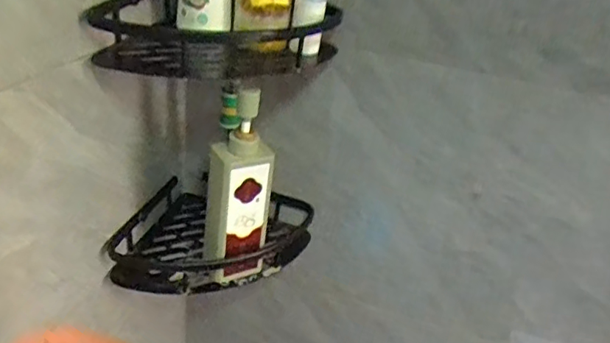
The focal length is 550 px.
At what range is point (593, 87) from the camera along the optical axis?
648 millimetres

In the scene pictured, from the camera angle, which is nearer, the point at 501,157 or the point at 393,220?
the point at 501,157

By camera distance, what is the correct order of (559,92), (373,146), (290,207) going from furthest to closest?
(290,207) > (373,146) > (559,92)

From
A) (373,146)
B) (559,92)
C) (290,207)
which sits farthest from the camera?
(290,207)

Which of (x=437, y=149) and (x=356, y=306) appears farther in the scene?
(x=356, y=306)

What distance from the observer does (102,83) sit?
594 millimetres

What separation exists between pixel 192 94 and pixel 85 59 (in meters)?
0.225

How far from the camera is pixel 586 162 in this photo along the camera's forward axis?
668 mm

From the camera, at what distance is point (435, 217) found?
762 mm

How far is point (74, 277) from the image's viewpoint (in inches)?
25.09

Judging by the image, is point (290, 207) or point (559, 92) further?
point (290, 207)

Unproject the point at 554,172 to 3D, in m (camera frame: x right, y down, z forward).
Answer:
(0.312, 0.001, 0.688)

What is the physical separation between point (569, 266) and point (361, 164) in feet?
1.027

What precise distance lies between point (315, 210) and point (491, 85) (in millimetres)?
303

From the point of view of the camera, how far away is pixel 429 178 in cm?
74.0

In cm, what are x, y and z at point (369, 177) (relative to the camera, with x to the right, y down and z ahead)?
(9.0, 0.8, 76.8)

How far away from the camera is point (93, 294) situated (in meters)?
0.685

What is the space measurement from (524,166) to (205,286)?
0.435m

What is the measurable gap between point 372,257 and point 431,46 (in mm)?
324

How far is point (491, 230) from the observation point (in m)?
0.750

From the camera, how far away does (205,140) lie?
32.08 inches

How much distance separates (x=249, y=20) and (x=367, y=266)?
1.339 ft

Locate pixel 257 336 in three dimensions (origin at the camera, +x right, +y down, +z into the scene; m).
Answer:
(-0.084, 0.291, 0.967)
